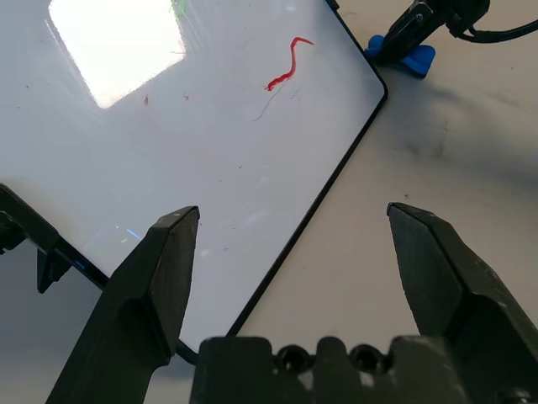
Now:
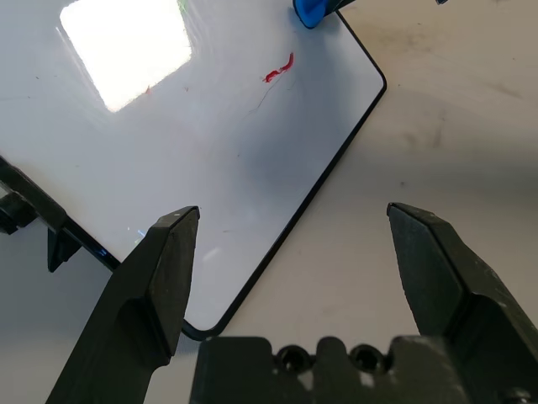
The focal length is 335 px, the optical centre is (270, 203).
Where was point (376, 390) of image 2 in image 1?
on the gripper
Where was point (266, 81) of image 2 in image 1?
[268, 89]
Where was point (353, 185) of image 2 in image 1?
[356, 197]
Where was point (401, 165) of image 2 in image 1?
[404, 176]
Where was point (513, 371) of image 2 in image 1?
on the gripper
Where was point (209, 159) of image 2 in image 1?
[209, 170]
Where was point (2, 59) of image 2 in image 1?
out of view
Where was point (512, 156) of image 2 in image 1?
[515, 168]
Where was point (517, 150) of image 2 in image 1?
[520, 162]
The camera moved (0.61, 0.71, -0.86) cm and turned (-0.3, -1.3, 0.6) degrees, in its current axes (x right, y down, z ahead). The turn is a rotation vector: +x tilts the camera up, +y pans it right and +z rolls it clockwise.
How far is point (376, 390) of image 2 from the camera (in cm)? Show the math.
Match in image 1: it moves with the camera, so can't triangulate
Depth ~ 5.2 cm
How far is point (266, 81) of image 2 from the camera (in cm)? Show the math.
Match in image 1: (268, 89)
Lens distortion: small
With the camera's turn undone = (268, 89) rotated by (0.3, 1.3, -0.6) degrees = (274, 87)
Disparity in x = 274 - 266 = 8 px, too small to triangulate
Depth ~ 24.9 cm
